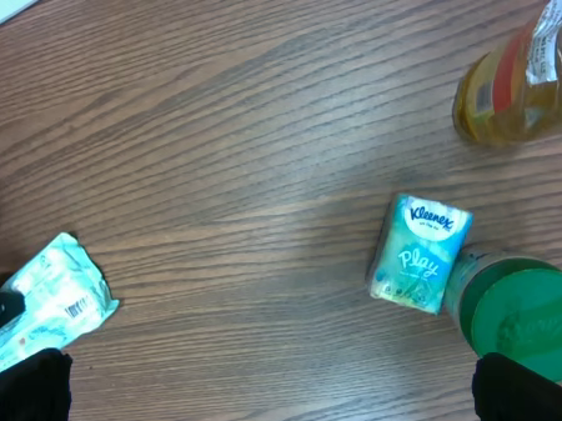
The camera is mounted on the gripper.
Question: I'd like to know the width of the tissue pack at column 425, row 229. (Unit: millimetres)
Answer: 49 millimetres

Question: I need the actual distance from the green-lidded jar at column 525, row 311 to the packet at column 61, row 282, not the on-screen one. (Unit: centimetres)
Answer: 33.5 centimetres

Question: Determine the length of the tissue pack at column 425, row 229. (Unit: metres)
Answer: 0.073 metres

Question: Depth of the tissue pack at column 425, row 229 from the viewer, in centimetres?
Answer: 26.6 centimetres

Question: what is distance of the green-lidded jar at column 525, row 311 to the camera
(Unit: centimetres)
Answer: 21.4 centimetres

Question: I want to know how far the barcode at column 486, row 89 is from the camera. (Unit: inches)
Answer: 8.7 inches

